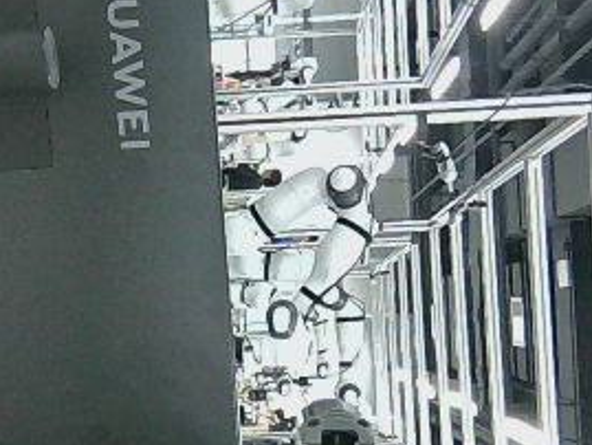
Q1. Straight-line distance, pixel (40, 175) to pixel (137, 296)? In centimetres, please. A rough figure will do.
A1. Approx. 10 centimeters

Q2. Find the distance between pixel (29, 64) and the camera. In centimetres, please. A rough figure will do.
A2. Approx. 57 centimeters

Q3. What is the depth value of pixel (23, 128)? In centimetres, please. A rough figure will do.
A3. Approx. 62 centimeters

